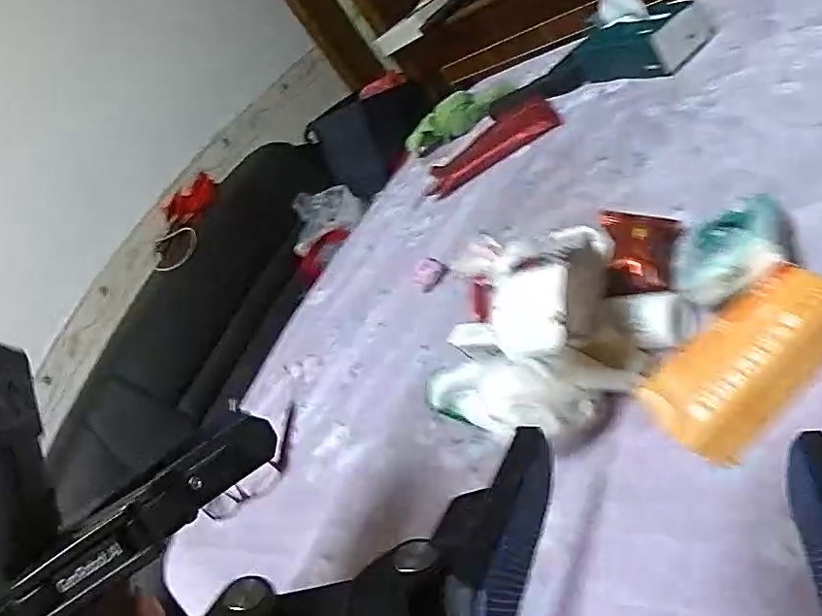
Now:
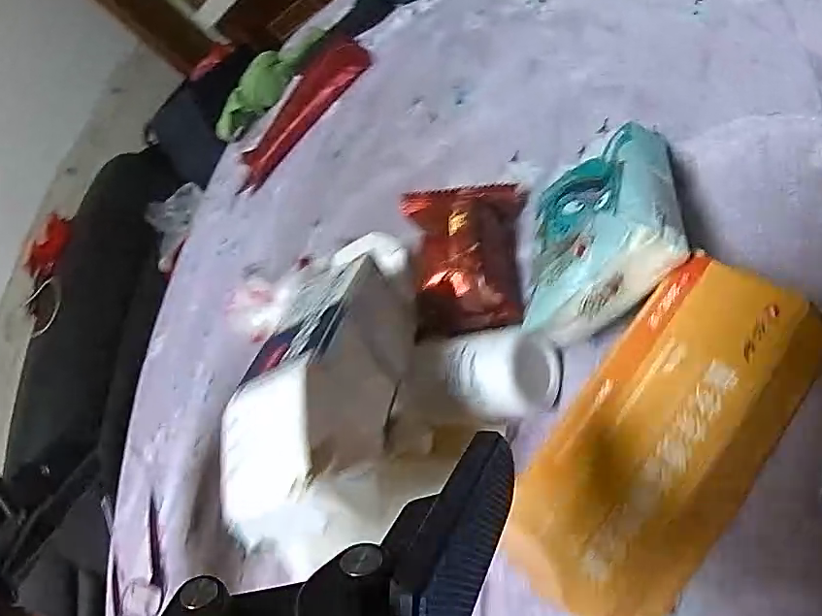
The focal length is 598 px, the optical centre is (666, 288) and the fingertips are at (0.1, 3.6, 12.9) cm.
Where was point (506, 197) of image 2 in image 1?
[671, 227]
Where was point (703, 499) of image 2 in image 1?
[770, 384]
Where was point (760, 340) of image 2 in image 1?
[819, 305]
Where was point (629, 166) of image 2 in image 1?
[758, 217]
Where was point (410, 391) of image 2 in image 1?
[596, 322]
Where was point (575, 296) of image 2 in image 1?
[716, 275]
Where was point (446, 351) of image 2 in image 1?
[623, 301]
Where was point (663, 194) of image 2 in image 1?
[777, 232]
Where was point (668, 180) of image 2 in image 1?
[780, 228]
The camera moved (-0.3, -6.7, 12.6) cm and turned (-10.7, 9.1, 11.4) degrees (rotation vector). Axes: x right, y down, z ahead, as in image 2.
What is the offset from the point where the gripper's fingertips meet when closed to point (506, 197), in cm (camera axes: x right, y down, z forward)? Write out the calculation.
Same point in image 1: (671, 227)
Lens distortion: small
Corrected for the turn = (671, 227) rotated by (10.7, -9.1, -11.4) degrees = (550, 119)
Disparity in y = 119 - 197 = -78 px
Pixels from centre = 119 - 288 = -169 px
Depth = (focal length * move down - pixels from centre * move ahead) / disparity = (598 * (-6.7) - (-169) * 12.6) / (-78) = (-4006.6 - (-2129.4)) / (-78) = -1877.2 / (-78) = 24.1 cm
Right of the camera ~ -6.7 cm
Down from the camera ~ -3.8 cm
Offset = (right, down, depth) - fingertips = (-6.7, -3.8, 24.1) - (0.1, 3.6, 12.9) = (-6.8, -7.4, 11.2) cm
Would closing now pinch that exact spot? no
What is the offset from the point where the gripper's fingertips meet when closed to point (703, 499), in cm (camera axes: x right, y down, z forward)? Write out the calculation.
Same point in image 1: (770, 384)
Lens distortion: small
Corrected for the turn = (770, 384) rotated by (10.7, -9.1, -11.4) degrees = (679, 259)
Disparity in y = 259 - 499 = -240 px
Pixels from centre = 259 - 288 = -29 px
Depth = (focal length * move down - pixels from centre * move ahead) / disparity = (598 * (-6.7) - (-29) * 12.6) / (-240) = (-4006.6 - (-365.4)) / (-240) = -3641.2 / (-240) = 15.2 cm
Right of the camera ~ 1.0 cm
Down from the camera ~ 5.6 cm
Offset = (right, down, depth) - fingertips = (1.0, 5.6, 15.2) - (0.1, 3.6, 12.9) = (0.9, 2.0, 2.3) cm
Would closing now pinch that exact spot? no
